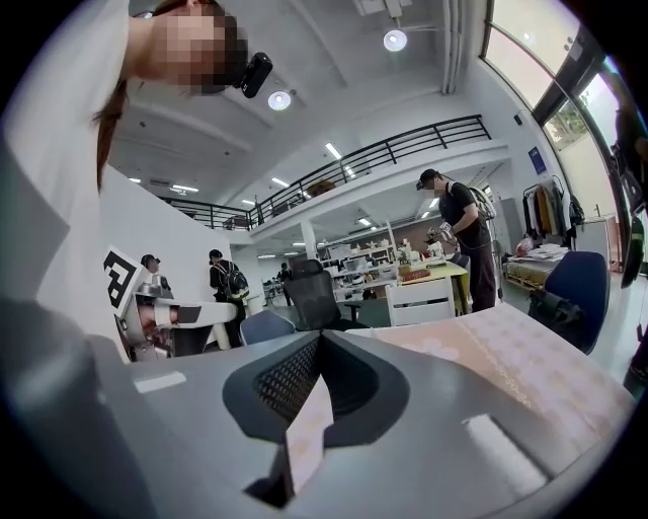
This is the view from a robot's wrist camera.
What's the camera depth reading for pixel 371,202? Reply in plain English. I'd say 3.75 metres.
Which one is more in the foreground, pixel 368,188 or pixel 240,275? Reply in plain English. I'd say pixel 240,275.
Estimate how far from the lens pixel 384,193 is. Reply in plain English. 3.22 metres, roughly.
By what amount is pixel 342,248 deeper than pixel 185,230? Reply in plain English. About 1.63 metres.
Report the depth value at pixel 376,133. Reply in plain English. 3.34 metres, roughly.
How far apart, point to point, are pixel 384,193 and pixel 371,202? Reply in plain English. Somewhere around 0.55 metres.
